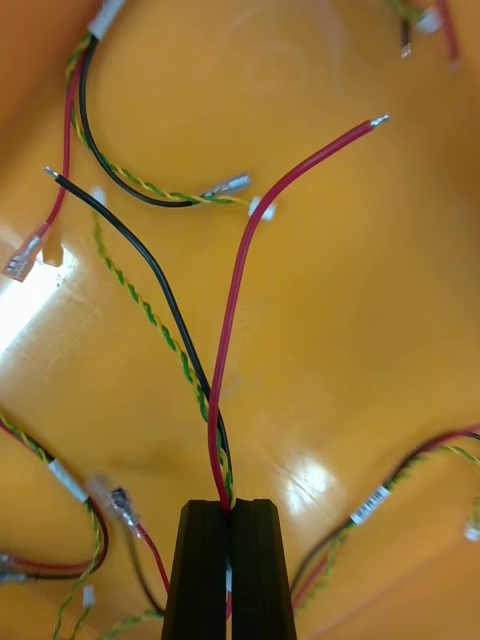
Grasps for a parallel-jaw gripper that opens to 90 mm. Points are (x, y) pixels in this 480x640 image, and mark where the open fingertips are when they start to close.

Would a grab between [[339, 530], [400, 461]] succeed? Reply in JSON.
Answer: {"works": false, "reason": "slips"}

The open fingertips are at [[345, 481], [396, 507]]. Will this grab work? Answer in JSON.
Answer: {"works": true}

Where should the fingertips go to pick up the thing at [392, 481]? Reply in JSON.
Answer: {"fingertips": [[351, 476], [401, 507]]}

